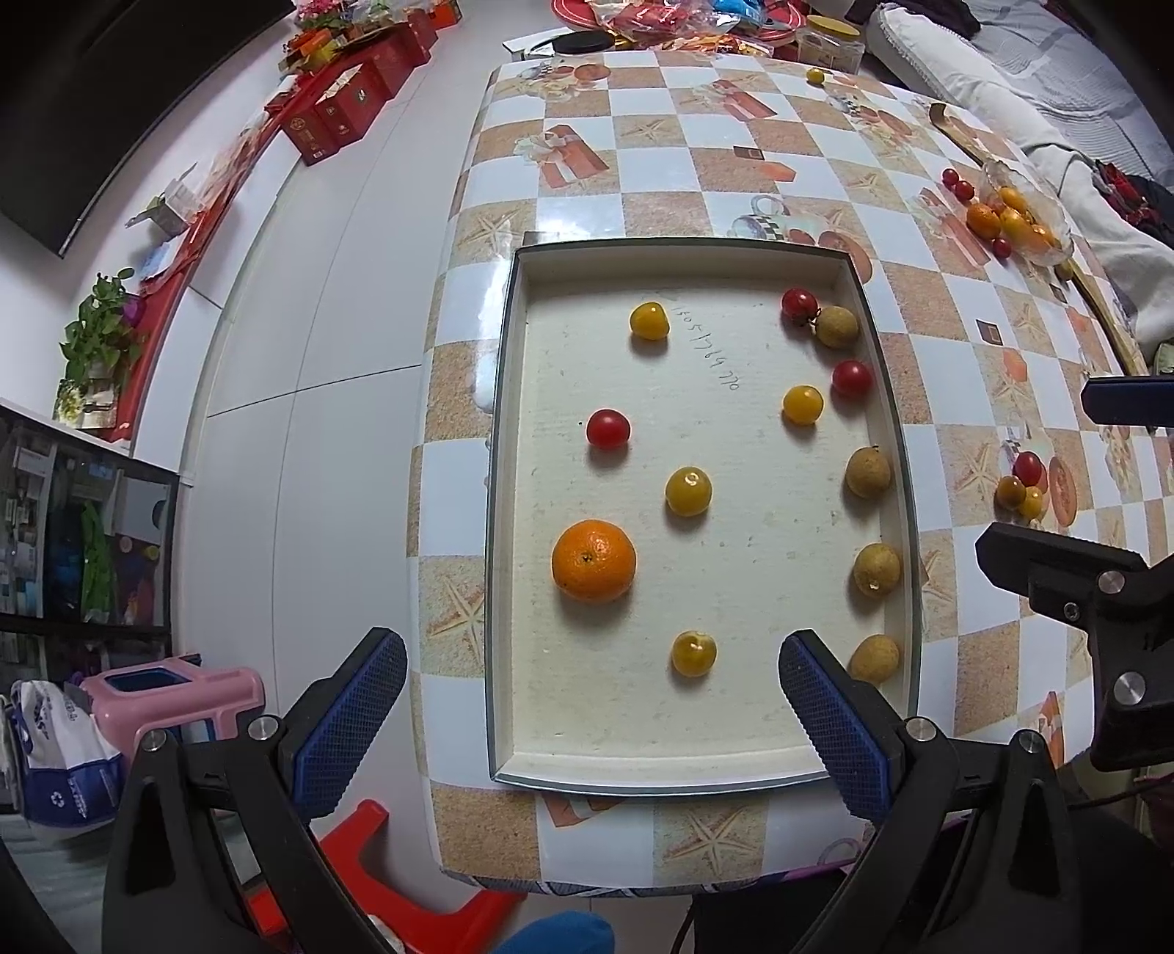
Q: How much is the width of the orange @ column 593, row 561 in cm?
A: 3.8
Q: Tell me how far into the scene the orange @ column 593, row 561 sits, measured from the camera. Report lengths in cm.
A: 19.7
Q: In this picture, how far from the camera is the white tray @ column 588, row 704 in cm?
A: 21.5
Q: How far is the tan-brown round fruit @ column 878, row 564 from where the picture was taken in cm?
A: 19.1
